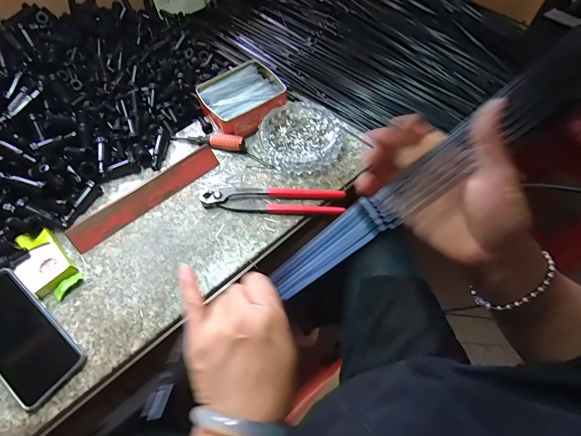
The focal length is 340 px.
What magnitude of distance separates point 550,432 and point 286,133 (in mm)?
440

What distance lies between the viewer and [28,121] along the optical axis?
18.61 inches

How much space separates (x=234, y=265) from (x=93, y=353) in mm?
192

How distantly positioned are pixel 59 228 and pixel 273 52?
473 millimetres

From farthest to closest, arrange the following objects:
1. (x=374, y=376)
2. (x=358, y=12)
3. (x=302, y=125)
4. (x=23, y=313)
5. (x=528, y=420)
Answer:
(x=358, y=12)
(x=302, y=125)
(x=374, y=376)
(x=23, y=313)
(x=528, y=420)

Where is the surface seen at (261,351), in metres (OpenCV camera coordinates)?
(-0.020, 0.090, 0.225)

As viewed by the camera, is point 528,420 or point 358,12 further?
point 358,12

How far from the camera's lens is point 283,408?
224 mm

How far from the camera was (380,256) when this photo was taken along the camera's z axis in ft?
1.887

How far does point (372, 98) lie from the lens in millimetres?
581

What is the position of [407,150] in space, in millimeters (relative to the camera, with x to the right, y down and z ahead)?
(97, -57, 291)

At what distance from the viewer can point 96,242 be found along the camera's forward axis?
0.444 metres

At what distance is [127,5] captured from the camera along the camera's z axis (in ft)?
2.200

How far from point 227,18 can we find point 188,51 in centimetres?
15.0

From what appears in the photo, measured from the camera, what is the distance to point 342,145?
0.520 metres

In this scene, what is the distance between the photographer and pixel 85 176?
0.473m

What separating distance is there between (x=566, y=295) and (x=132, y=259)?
18.73 inches

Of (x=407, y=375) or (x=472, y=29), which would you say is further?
(x=472, y=29)

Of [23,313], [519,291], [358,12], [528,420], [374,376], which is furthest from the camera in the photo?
[358,12]

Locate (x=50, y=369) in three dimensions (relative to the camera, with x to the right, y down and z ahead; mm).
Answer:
(-267, 168, 351)

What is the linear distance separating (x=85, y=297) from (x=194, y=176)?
8.75 inches

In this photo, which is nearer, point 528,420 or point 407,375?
point 528,420

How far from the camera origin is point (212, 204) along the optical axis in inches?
18.53
